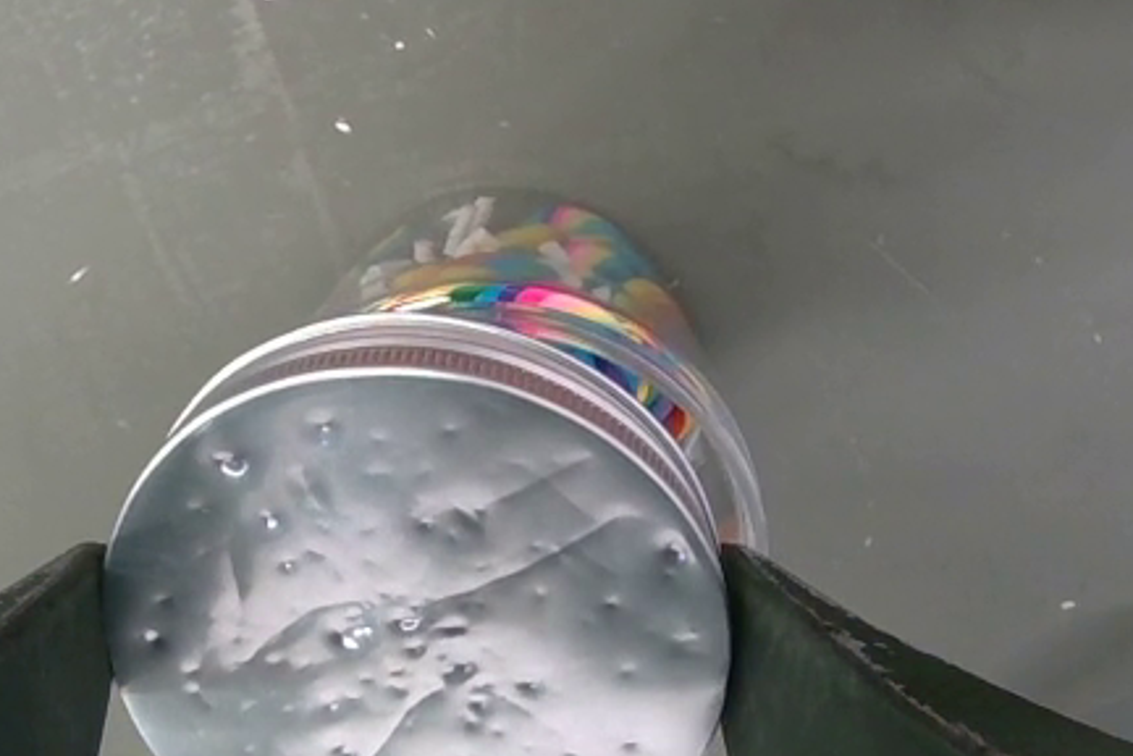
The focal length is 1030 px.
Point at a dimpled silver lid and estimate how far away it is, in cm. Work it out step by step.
Position in the image: (418, 618)
Edge pixels: (108, 632), (727, 632)
Apparent size = 727 - 108 = 619 px
True size ≈ 8.0 cm
Distance from the camera = focal length × true size / apparent size = 1030 × 8.0 / 619 = 13.3 cm
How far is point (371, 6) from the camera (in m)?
0.213
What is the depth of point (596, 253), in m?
0.201
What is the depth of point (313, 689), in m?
0.134
